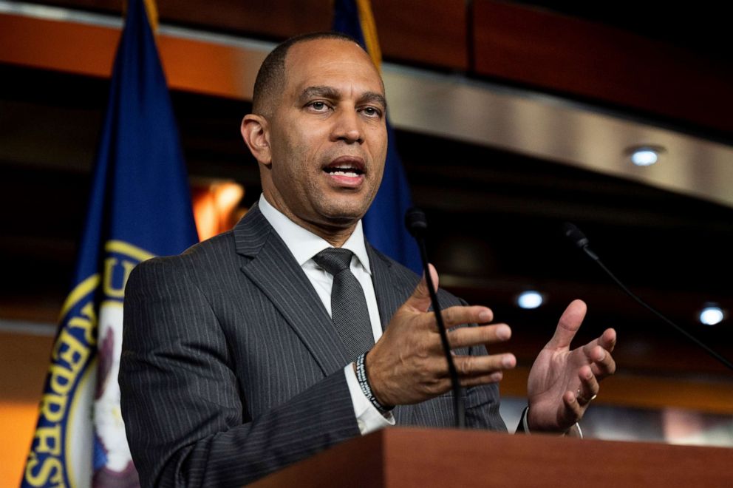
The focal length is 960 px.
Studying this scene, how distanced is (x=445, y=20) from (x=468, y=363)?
3201mm

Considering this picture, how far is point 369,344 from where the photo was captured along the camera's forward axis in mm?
1780

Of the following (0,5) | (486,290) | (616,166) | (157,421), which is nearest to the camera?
(157,421)

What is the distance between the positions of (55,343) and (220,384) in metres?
1.58

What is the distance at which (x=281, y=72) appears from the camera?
2.06 meters

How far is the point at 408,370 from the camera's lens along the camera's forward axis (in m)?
1.33

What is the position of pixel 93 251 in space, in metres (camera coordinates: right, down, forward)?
(-0.89, 0.03, 3.11)

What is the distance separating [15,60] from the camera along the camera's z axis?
365cm

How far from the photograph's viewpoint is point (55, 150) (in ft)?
16.6

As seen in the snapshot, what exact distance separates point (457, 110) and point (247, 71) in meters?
1.01

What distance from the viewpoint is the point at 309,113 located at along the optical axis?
6.48ft

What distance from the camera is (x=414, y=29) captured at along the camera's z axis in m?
4.18

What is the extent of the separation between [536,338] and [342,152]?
4.86m

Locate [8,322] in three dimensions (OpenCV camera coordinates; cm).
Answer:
(-190, 41, 508)

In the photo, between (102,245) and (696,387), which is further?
(696,387)

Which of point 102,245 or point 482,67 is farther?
point 482,67

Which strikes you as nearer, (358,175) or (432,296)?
(432,296)

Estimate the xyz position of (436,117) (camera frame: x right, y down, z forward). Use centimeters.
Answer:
(32, -59, 445)

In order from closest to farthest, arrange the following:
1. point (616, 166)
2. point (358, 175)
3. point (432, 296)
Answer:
point (432, 296), point (358, 175), point (616, 166)

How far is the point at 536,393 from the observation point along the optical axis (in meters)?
1.79

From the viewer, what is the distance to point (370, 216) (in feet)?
11.6

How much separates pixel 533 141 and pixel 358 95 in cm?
284

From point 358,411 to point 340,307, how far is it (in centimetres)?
47
